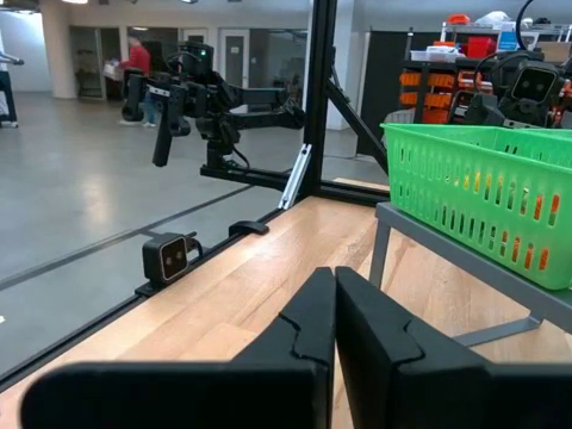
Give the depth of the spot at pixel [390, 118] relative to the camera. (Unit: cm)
267.6
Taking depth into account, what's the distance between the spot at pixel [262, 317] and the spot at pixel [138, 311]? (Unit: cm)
13.3
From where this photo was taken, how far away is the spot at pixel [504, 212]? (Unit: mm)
187
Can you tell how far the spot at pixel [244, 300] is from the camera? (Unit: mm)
436
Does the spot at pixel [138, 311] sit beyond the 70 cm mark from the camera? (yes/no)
no
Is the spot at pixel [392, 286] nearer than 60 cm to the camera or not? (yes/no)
yes
